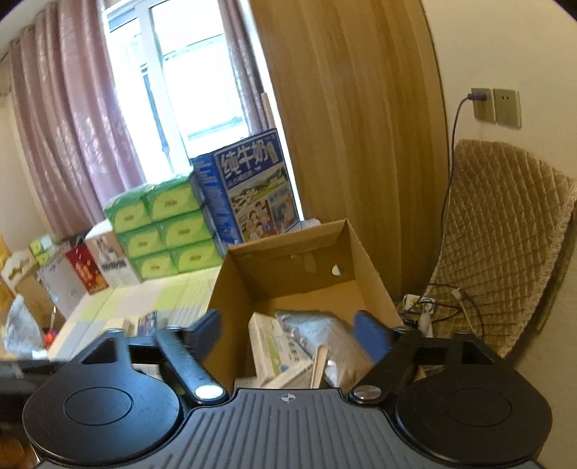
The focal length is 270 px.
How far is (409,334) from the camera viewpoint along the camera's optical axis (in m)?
0.085

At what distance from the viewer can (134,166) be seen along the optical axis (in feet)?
4.564

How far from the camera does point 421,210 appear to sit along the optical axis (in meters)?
0.794

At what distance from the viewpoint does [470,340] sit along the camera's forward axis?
2.89 inches

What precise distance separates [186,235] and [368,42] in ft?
2.292

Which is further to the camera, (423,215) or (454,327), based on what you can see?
(423,215)

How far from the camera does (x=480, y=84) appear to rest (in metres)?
0.444

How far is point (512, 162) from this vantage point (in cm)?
40.3

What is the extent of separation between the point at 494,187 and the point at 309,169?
483 mm

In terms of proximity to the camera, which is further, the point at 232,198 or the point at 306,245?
the point at 232,198

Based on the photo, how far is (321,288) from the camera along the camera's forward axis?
503mm

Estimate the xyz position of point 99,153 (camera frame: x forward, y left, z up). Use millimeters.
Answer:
(1315, 1179, 600)

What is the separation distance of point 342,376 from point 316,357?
0.128 feet

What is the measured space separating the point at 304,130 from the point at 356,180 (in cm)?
20.4

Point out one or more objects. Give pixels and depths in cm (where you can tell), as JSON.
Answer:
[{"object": "pale spoon", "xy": [319, 364], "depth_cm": 29.5}, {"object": "open cardboard box", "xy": [365, 267]}, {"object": "silver foil pouch", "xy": [316, 332], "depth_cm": 34.1}, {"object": "blue milk carton box", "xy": [248, 191], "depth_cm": 61.3}, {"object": "quilted chair", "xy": [501, 235], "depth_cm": 47.8}]

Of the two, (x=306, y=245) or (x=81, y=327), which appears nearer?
(x=306, y=245)

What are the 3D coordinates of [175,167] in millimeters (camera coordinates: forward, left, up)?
(1620, 739, 536)

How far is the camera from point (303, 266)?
47.7 cm
